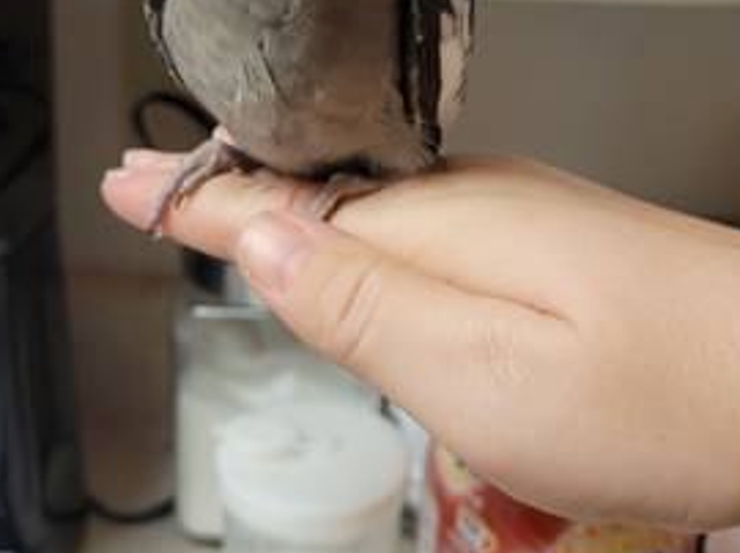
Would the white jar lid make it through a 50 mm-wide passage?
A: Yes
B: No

B

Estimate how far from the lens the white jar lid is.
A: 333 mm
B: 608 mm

B

